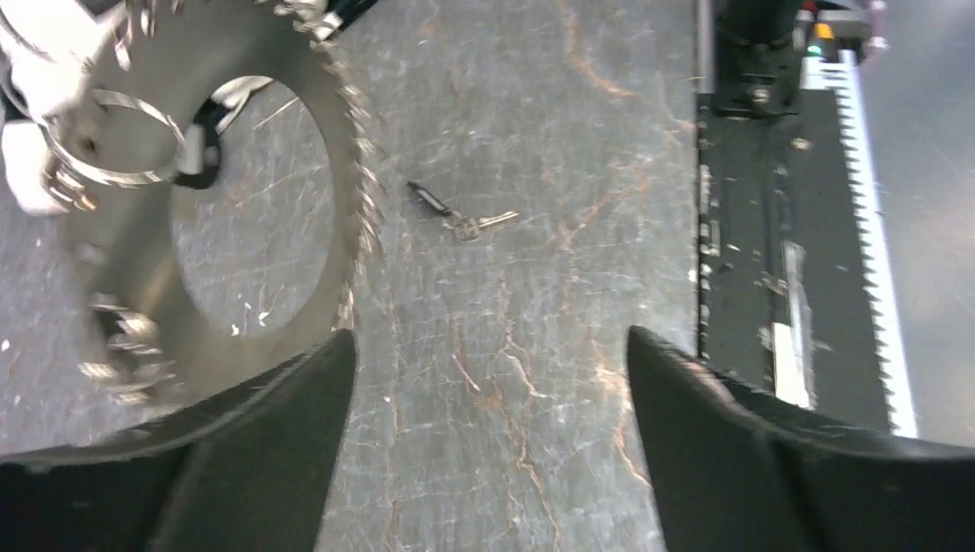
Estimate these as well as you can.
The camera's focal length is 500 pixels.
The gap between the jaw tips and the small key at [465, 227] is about twenty-seven centimetres.
